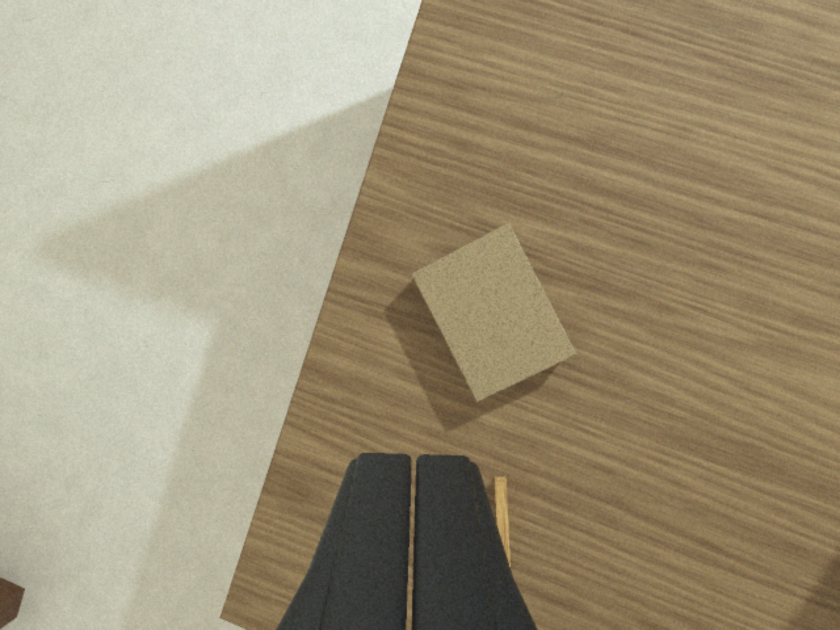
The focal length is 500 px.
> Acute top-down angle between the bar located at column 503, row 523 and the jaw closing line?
85°.
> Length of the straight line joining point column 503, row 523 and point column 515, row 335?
144 millimeters.
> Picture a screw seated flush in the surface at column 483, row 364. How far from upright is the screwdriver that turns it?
0°.
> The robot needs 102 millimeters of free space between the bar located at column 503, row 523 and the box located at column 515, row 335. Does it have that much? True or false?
False.
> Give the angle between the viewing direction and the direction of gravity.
8°.
